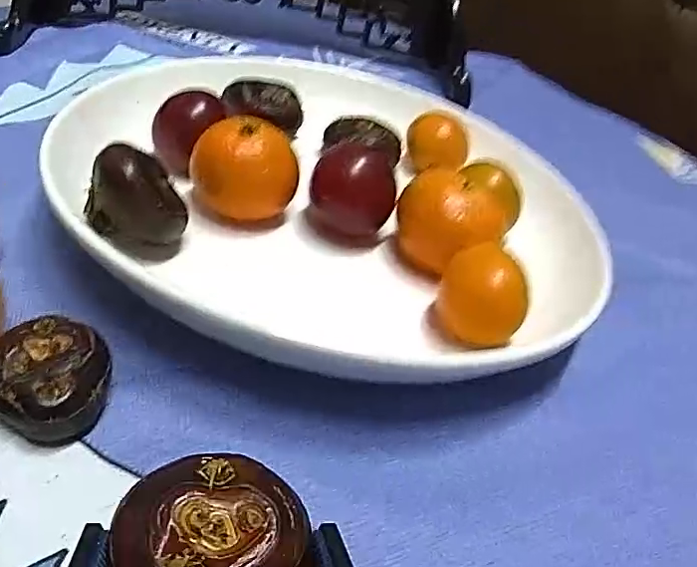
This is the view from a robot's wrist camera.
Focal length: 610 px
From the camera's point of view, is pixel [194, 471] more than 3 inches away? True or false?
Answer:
True.
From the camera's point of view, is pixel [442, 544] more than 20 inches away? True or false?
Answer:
False.
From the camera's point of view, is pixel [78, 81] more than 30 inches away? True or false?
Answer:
False.
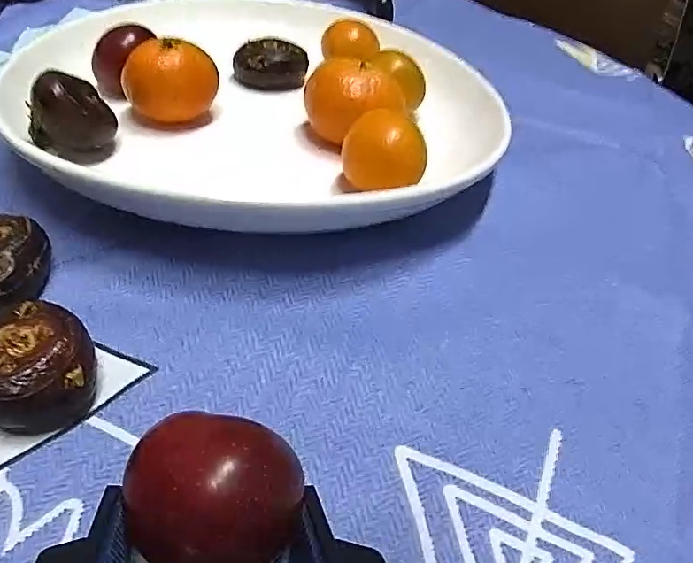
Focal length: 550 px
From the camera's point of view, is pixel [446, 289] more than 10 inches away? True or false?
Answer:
False.
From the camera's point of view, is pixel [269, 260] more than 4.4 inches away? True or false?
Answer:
True.
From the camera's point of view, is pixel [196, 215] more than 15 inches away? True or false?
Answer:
False.
